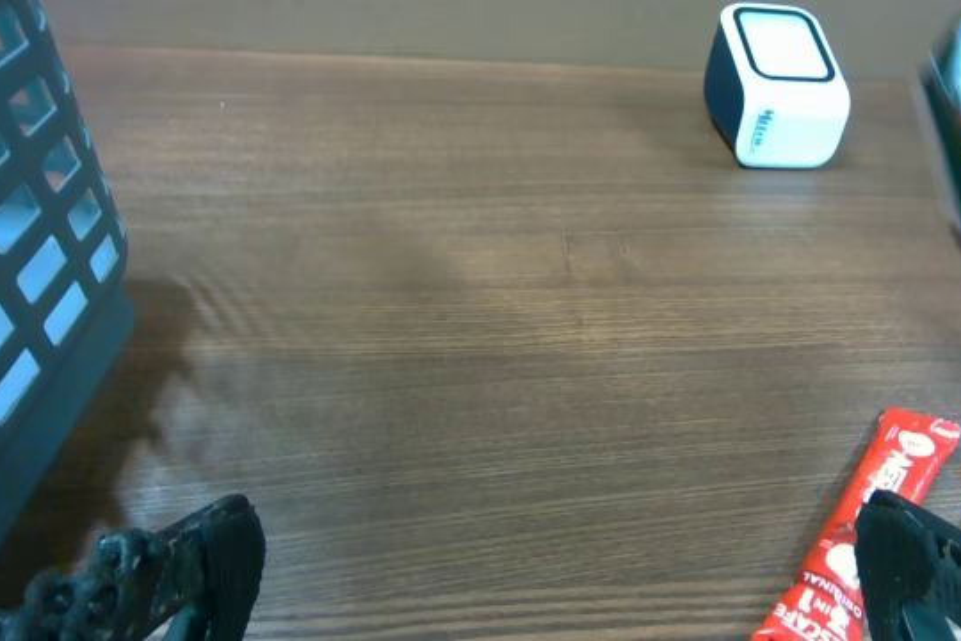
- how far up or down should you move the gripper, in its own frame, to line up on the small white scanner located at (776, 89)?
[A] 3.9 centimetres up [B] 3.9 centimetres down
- A
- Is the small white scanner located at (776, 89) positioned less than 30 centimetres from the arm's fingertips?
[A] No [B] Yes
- A
